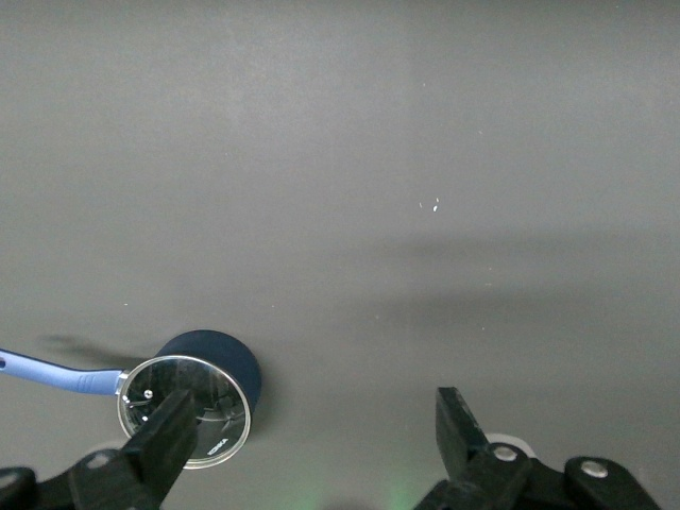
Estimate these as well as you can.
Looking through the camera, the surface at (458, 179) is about 51.2 cm away.
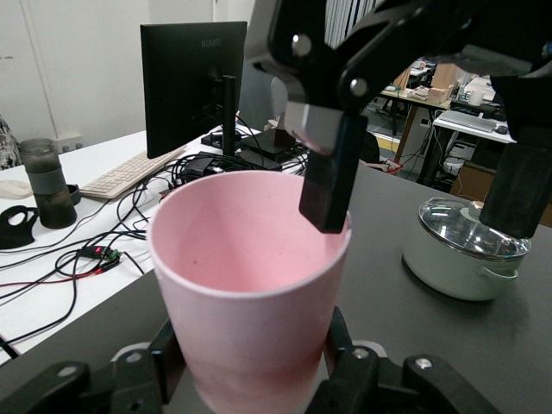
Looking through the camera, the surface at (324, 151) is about 10.9 cm away.
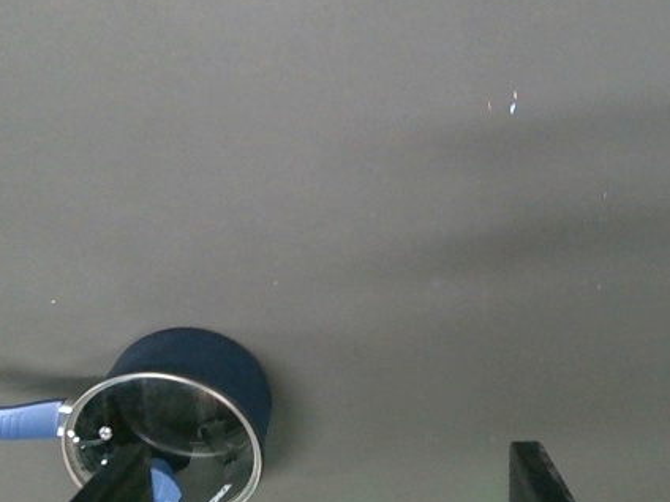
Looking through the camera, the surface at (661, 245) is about 51.6 cm away.
